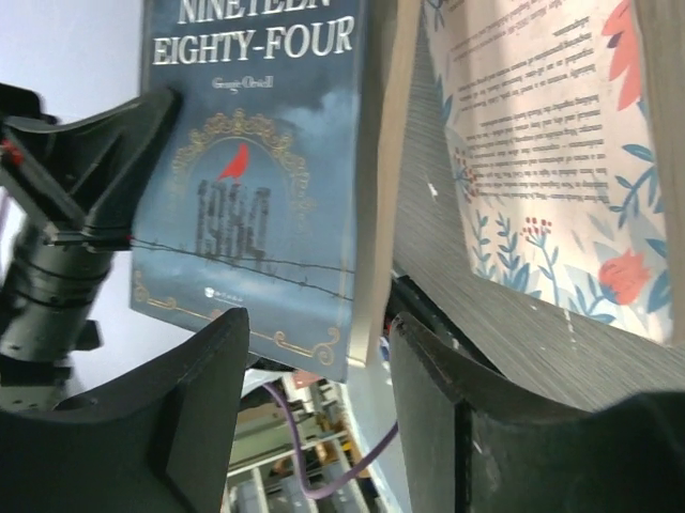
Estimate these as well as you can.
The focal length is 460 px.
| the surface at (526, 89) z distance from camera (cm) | 18 |
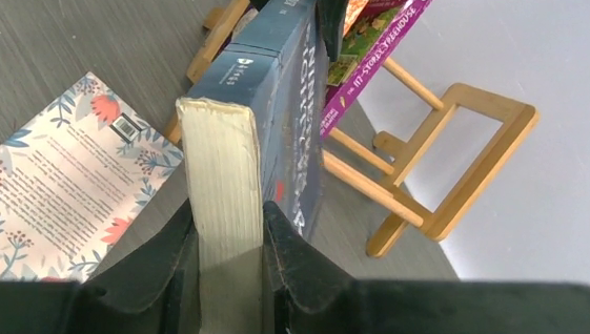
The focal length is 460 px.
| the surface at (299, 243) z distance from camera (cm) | 10 |
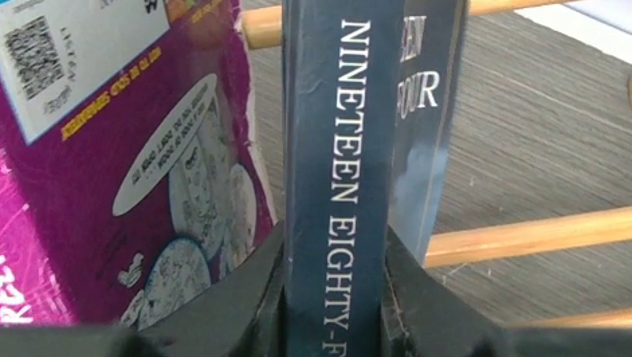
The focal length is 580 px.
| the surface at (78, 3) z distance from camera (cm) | 12 |
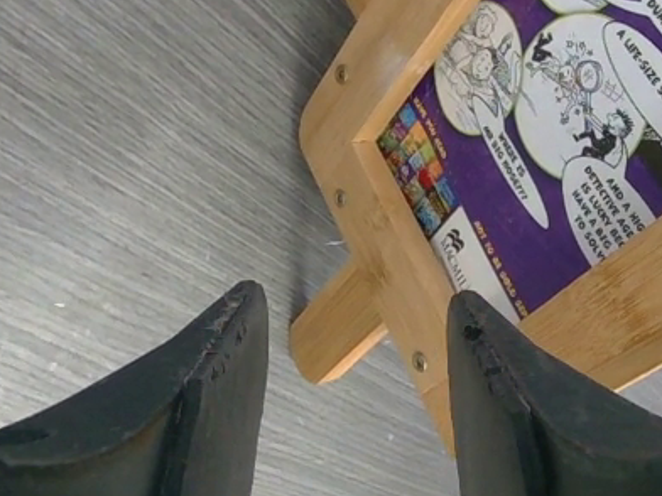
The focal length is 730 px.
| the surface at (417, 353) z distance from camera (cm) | 25 |
